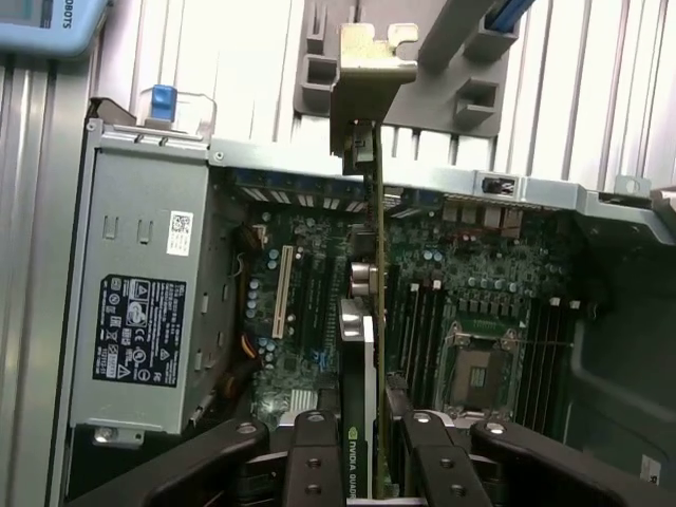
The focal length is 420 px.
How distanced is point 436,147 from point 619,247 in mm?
186

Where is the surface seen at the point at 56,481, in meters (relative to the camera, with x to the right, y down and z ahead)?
(-0.169, 0.134, 0.247)

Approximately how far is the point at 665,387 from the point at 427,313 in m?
0.187

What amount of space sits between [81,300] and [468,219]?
31.4 cm

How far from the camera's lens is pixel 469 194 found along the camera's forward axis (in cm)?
25.0

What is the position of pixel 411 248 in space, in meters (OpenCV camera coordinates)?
(0.071, -0.010, 0.400)

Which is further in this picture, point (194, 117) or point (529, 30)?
point (529, 30)

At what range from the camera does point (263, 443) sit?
9.7 cm

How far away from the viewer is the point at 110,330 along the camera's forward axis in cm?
24.5

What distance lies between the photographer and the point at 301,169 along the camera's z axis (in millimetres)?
244

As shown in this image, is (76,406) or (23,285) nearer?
(76,406)

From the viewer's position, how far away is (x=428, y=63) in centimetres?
40.9

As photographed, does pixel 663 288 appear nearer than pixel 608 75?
Yes

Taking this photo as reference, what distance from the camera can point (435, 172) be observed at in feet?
0.815

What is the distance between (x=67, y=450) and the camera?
0.247 meters

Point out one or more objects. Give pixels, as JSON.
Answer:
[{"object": "gpu", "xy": [376, 265]}]

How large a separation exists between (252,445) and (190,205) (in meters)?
0.182

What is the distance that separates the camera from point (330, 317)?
1.305ft
